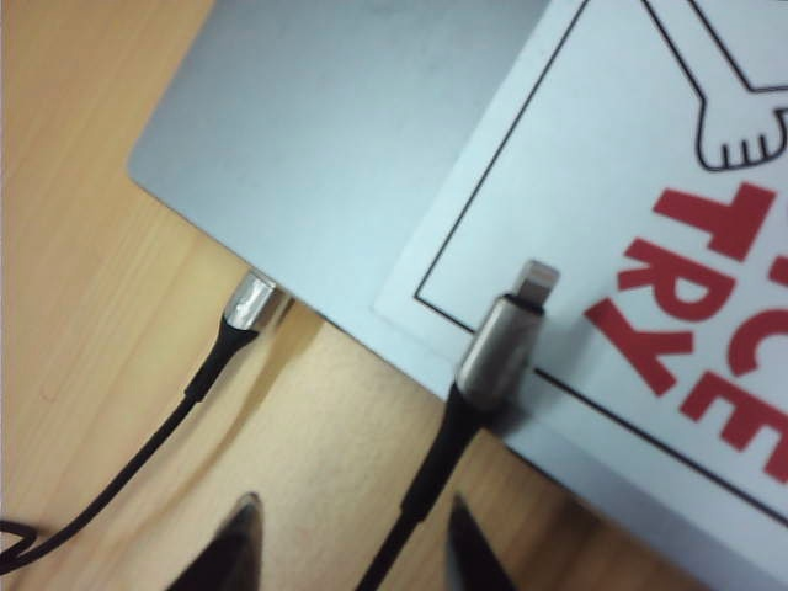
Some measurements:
Operator: Tearing strips off a print of this image starting at its top, which of the silver plug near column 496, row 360 or the laptop is torn away first?
Robot: The laptop.
Operator: If detections are sorted by top-left-origin y in descending order, which comes first, the silver plug or the laptop?
Robot: The silver plug.
